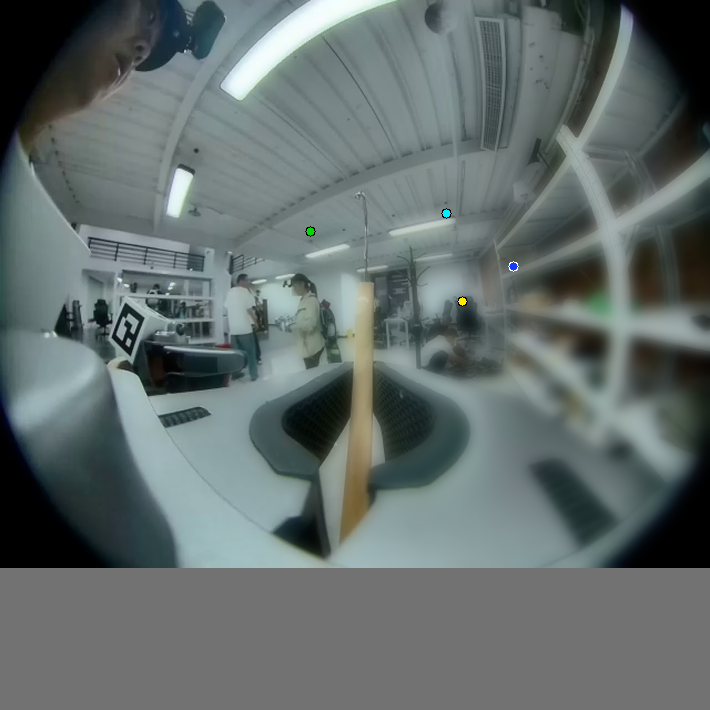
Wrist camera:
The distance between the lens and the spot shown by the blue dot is 2.1 m.
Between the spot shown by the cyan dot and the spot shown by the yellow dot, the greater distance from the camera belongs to the spot shown by the yellow dot.
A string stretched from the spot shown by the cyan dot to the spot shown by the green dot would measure 3.0 m.
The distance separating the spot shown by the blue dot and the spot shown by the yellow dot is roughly 2.0 m.
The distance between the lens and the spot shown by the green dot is 3.6 m.
